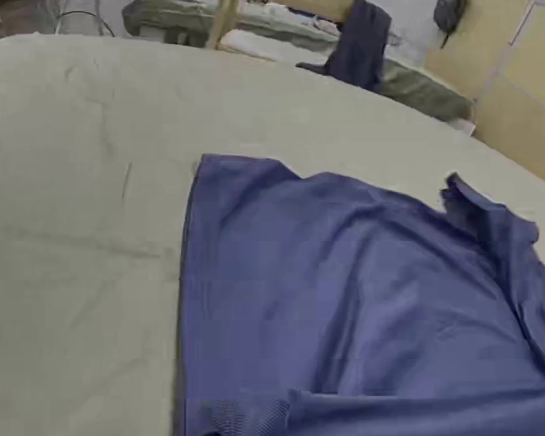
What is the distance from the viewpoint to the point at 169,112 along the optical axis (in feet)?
1.535

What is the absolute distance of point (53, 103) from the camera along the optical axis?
415 millimetres

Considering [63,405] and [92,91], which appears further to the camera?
[92,91]

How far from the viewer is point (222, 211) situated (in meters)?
0.331

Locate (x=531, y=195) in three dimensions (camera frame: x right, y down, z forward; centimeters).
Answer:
(73.7, -9.8, 83.8)

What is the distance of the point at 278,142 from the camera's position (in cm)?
48.4

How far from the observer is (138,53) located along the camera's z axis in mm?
663

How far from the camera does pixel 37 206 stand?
0.269 meters

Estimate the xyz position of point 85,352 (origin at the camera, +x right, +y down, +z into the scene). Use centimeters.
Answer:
(-12.0, 8.4, 19.2)

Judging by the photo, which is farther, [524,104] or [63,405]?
[524,104]

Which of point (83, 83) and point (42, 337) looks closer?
point (42, 337)

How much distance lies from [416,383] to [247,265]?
0.166 meters

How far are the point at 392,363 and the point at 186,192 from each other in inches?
9.57

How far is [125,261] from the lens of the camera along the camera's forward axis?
256 mm

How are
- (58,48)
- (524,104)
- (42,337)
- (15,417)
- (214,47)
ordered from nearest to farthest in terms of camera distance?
(15,417)
(42,337)
(58,48)
(214,47)
(524,104)

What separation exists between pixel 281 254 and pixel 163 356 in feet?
0.457

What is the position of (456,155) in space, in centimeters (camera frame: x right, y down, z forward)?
(43.9, -16.4, 77.1)

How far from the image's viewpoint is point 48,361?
0.582 feet

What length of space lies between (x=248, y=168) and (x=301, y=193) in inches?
2.52

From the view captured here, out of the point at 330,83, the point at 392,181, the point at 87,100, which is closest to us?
the point at 87,100

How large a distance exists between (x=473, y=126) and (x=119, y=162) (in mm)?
2330

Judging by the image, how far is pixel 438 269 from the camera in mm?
335

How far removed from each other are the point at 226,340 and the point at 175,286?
0.059 m
